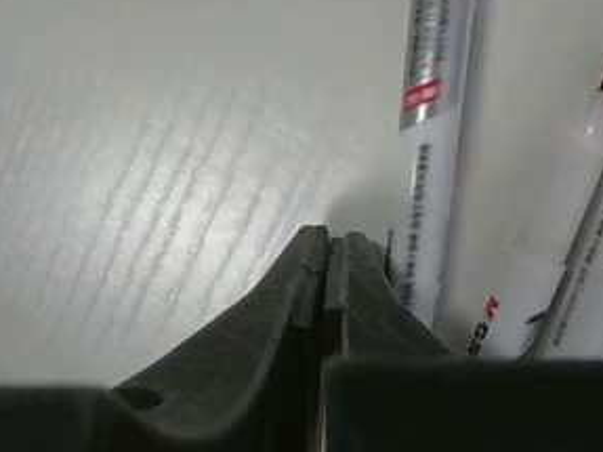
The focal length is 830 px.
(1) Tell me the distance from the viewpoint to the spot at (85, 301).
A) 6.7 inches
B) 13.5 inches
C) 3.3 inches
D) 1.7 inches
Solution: A
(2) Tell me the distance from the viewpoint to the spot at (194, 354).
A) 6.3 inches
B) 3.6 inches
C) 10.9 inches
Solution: B
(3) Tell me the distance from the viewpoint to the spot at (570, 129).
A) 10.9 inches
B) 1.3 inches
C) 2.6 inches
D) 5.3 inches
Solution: D
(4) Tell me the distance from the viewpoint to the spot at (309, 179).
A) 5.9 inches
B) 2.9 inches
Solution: A
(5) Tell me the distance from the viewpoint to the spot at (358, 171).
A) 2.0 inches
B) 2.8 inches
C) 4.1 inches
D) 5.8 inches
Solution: D
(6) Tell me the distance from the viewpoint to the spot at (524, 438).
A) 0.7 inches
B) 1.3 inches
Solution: B
